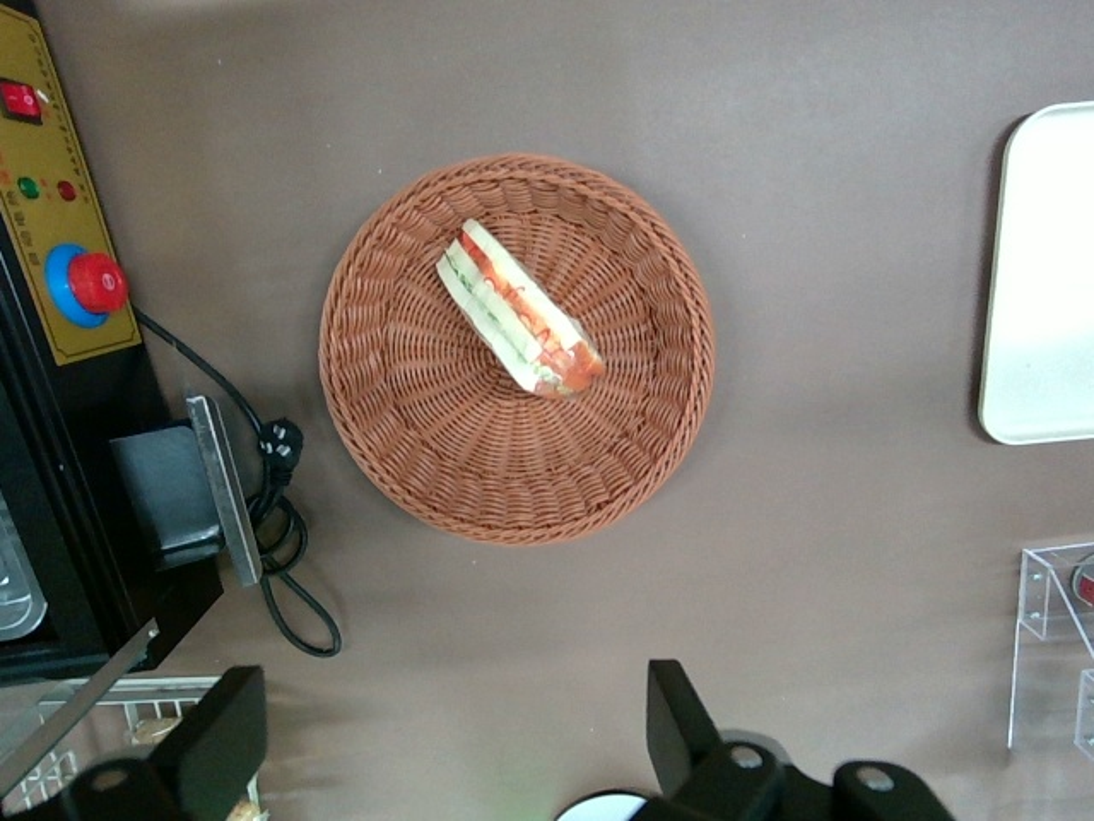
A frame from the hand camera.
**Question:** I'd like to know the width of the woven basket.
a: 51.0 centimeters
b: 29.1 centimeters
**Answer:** b: 29.1 centimeters

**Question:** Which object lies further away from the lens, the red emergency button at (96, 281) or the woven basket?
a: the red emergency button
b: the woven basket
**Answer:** b: the woven basket

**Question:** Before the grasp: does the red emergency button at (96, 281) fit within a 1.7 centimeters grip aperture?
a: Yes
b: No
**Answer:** b: No

